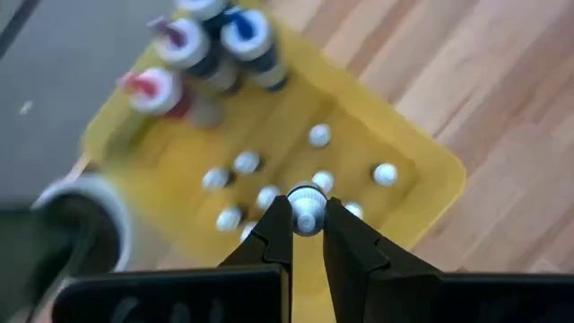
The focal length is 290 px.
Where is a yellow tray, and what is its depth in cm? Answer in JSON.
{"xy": [156, 174], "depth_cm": 29.5}
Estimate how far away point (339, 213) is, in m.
0.092
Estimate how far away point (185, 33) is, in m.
0.193
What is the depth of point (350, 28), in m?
0.274
